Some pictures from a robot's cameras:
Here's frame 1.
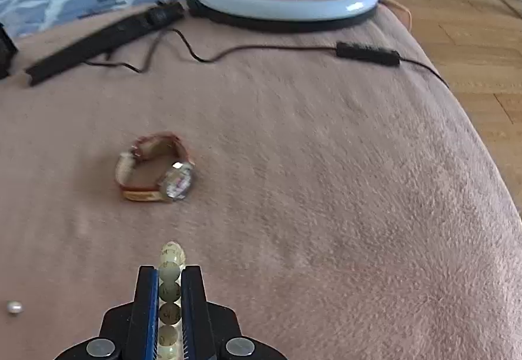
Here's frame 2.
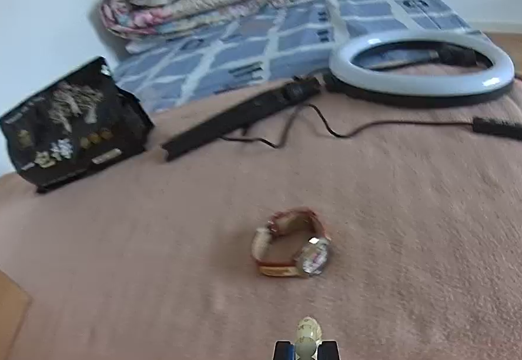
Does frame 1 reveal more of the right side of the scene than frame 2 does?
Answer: Yes.
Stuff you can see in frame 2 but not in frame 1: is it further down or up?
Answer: Up.
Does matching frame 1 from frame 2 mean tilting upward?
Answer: No.
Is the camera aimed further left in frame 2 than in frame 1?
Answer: Yes.
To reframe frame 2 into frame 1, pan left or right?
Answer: Right.
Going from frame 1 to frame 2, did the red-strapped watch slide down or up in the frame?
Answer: Down.
